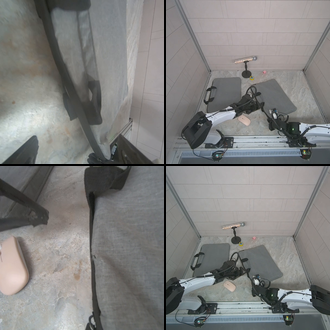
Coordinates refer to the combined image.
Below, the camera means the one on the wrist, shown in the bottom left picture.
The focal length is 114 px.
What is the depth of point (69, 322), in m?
0.153
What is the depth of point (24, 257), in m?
0.216
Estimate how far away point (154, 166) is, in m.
0.151
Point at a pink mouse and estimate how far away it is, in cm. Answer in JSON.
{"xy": [9, 267], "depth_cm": 18.7}
